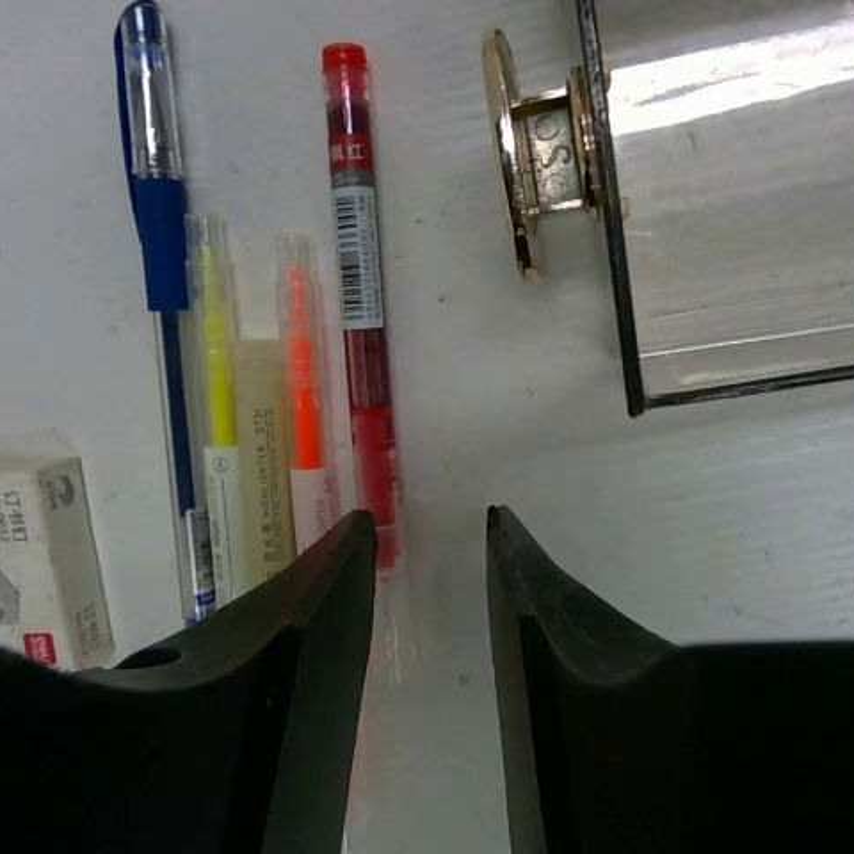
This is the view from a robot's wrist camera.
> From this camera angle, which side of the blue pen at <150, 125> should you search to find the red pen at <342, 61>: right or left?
right
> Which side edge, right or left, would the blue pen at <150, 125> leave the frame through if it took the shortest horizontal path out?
left
